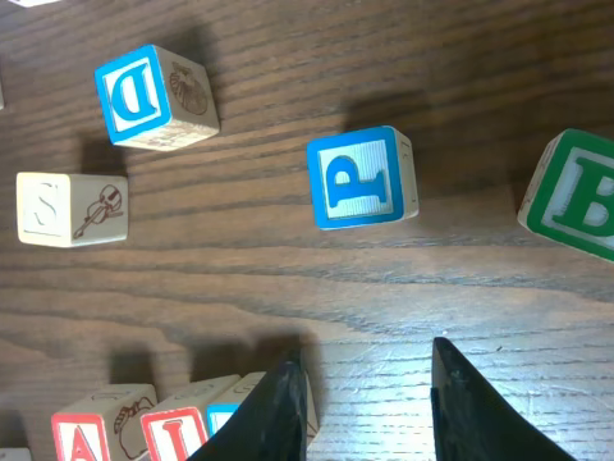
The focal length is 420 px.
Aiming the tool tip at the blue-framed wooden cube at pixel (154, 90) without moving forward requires 2.9 inches left and 2.1 inches up.
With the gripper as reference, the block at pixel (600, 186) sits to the right.
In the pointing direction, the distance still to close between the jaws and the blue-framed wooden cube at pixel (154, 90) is 3.4 inches.
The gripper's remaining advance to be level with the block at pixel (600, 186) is 1.4 inches.
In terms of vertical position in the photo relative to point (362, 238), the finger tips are further down.
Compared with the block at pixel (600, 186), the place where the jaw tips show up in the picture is lower.
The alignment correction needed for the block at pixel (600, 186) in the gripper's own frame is 2.6 inches right and 1.4 inches up.
